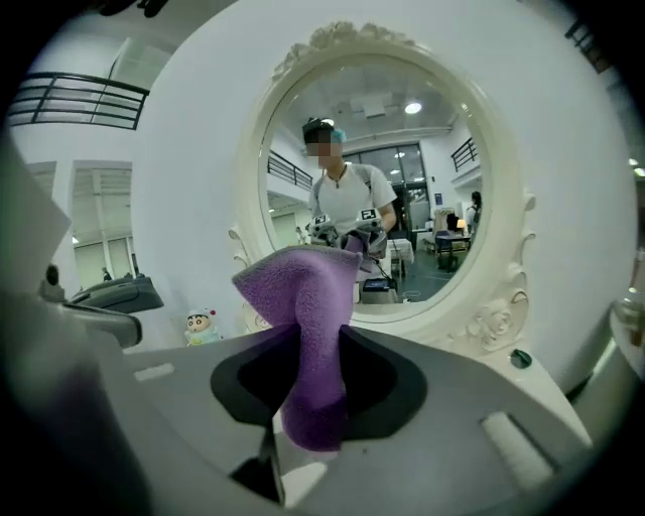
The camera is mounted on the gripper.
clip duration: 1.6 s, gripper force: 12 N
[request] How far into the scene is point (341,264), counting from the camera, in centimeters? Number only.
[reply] 11.4
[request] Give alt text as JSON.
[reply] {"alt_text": "Gripper holding a purple cloth before an ornate white-framed mirror reflecting a person"}
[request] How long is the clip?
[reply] The clip lasts 1.6 s.
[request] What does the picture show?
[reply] A gripper holds a purple cloth in front of an ornate white oval mirror, which reflects a person in a light T-shirt and cap standing in a room.
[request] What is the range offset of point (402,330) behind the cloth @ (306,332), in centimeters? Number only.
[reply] 16.8
